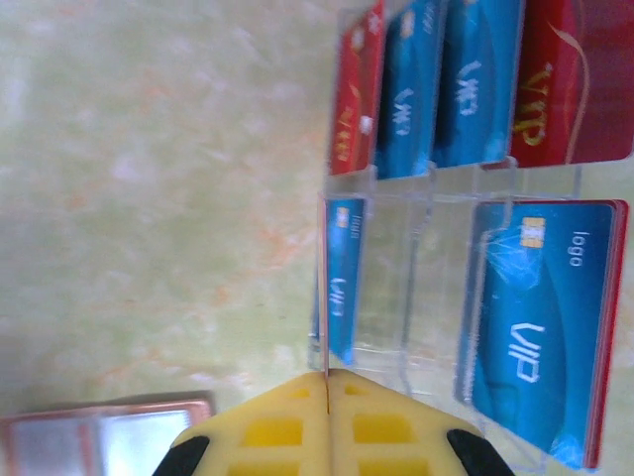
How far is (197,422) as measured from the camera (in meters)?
0.256

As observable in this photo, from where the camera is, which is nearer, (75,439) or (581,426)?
(581,426)

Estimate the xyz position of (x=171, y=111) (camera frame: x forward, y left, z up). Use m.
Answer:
(0.254, 0.098, 0.084)

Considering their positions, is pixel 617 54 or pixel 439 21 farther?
pixel 439 21

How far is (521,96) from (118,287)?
0.854 feet

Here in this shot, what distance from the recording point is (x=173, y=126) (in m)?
0.254

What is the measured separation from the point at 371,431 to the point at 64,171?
28.3 centimetres

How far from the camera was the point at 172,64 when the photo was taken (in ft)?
0.829

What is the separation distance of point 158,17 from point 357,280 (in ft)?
0.707

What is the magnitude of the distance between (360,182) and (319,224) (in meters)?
0.040

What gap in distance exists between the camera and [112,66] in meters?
0.258

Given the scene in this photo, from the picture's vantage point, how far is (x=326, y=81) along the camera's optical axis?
240 mm

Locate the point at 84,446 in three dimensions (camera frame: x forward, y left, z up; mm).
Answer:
(262, 161, -143)

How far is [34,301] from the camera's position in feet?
0.892

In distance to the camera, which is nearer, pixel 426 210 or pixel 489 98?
pixel 489 98

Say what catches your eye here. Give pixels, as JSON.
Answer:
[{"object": "credit card", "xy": [323, 258]}, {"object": "clear rack", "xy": [426, 297]}]

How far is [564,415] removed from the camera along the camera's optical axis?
0.406 feet

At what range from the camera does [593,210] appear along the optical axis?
0.121 m
